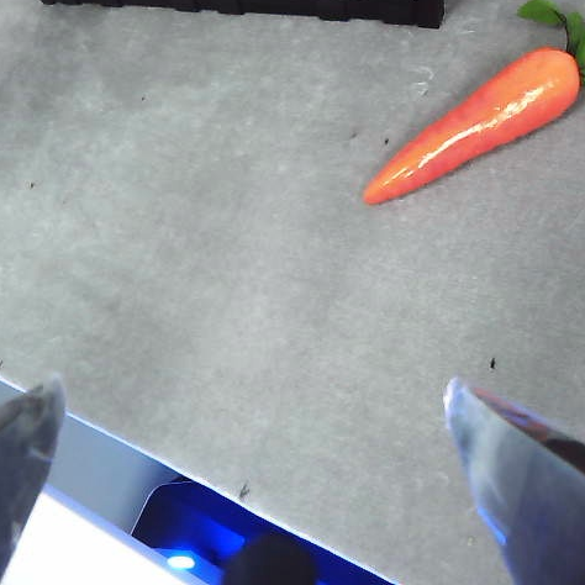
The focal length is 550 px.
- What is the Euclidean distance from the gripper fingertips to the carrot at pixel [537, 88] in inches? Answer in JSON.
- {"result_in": 11.3}
